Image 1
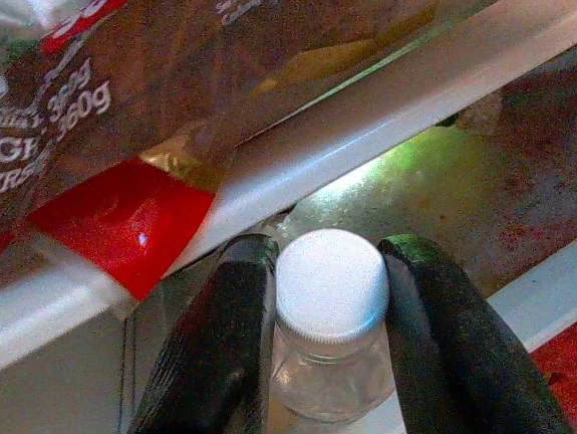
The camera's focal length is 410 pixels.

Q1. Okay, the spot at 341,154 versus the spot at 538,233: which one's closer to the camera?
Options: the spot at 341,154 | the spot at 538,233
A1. the spot at 341,154

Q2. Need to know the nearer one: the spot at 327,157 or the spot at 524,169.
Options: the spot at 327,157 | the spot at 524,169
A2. the spot at 327,157

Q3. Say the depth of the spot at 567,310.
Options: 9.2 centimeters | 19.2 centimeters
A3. 19.2 centimeters

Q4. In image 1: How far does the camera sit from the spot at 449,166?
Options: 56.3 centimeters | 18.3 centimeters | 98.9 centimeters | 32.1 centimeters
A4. 32.1 centimeters

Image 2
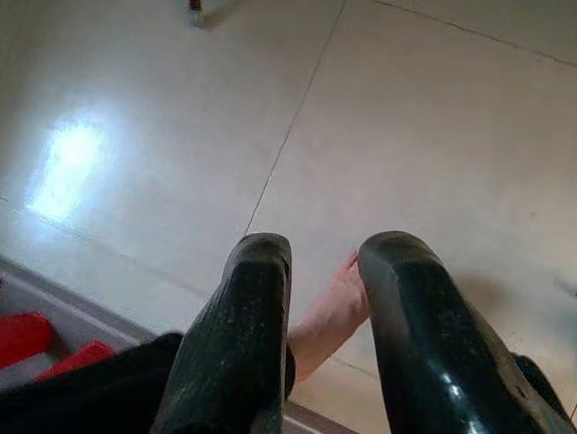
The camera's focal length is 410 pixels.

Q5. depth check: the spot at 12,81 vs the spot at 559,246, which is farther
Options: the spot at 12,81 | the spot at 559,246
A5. the spot at 12,81

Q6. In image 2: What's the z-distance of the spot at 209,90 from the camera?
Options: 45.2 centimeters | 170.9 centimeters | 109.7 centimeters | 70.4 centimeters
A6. 70.4 centimeters

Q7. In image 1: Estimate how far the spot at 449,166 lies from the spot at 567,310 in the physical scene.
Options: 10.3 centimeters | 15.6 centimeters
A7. 15.6 centimeters

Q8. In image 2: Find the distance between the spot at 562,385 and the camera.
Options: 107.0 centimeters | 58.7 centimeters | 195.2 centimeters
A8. 58.7 centimeters

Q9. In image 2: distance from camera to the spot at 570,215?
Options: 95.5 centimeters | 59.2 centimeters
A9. 59.2 centimeters

